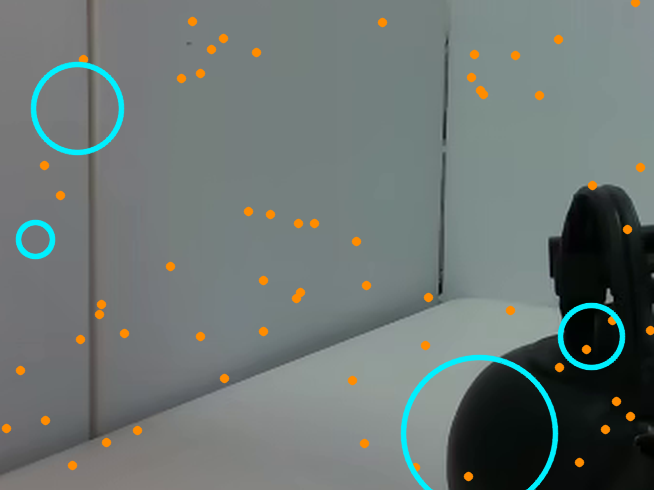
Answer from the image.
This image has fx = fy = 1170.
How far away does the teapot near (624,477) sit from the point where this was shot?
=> Approximately 414 mm.
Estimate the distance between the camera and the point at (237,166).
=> Somewhere near 721 mm.
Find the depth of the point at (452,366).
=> The camera is 766 mm from the point at (452,366).
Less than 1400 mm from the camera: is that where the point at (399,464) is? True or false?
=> True.
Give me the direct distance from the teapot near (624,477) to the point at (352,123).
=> Straight line: 454 mm.
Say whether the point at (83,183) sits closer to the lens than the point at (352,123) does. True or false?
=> True.
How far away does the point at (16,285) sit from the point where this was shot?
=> About 589 mm from the camera.
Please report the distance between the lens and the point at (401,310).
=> It's about 910 mm away.
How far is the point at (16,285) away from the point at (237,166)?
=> Around 177 mm.
